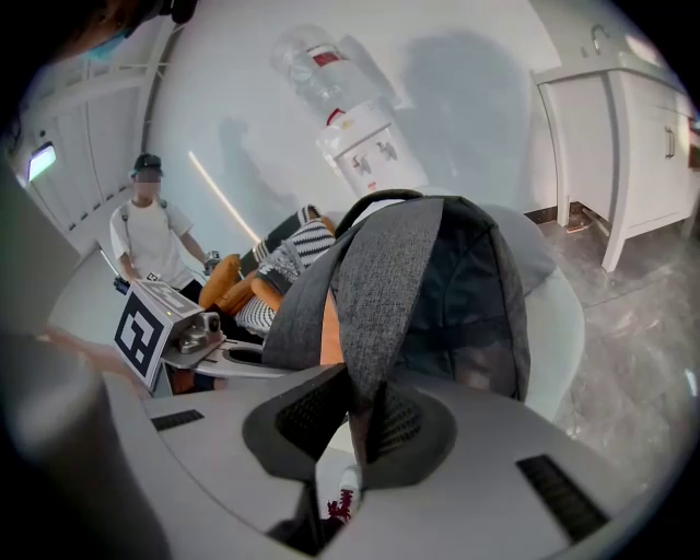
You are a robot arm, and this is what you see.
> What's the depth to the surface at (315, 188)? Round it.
94 cm.
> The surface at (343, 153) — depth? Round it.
51 cm.
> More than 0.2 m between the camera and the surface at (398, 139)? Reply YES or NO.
YES.
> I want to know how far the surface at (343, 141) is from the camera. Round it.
47 cm.
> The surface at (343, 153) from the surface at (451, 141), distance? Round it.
38 cm.
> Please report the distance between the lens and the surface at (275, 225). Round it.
123 cm.
